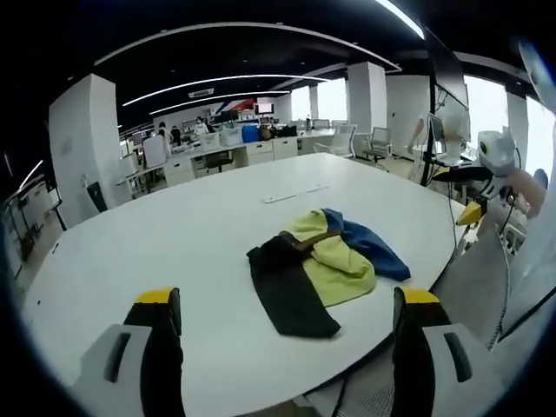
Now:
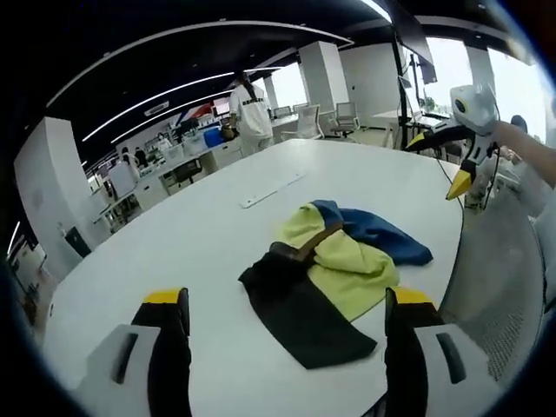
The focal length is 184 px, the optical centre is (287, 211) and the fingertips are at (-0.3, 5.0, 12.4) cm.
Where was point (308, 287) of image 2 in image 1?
[300, 273]
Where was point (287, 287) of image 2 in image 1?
[284, 269]
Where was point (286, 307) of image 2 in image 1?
[278, 284]
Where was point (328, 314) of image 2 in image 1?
[310, 297]
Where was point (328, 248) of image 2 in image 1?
[325, 247]
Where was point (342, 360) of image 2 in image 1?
[312, 335]
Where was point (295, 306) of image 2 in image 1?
[286, 284]
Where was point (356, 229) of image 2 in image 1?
[351, 238]
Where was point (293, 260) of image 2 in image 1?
[294, 248]
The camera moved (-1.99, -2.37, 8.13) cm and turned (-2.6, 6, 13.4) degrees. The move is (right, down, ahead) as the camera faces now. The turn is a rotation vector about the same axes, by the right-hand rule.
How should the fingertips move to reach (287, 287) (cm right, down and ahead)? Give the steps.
Match in image 1: (284, 269)
Lens distortion: too large to triangulate
Estimated depth ~ 29.9 cm
Right of the camera ~ 0.1 cm
Down from the camera ~ 13.3 cm
From the fingertips = (right, down, depth) - fingertips = (0.1, 13.3, 29.9) - (-0.3, 5.0, 12.4) = (0.4, 8.3, 17.5) cm
Would closing now pinch that exact spot? no
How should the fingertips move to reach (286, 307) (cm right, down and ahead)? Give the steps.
Match in image 1: (278, 284)
Lens distortion: too large to triangulate
Estimated depth ~ 26.6 cm
Right of the camera ~ -0.2 cm
Down from the camera ~ 15.5 cm
From the fingertips = (right, down, depth) - fingertips = (-0.2, 15.5, 26.6) - (-0.3, 5.0, 12.4) = (0.1, 10.5, 14.2) cm
Would closing now pinch that exact spot? no
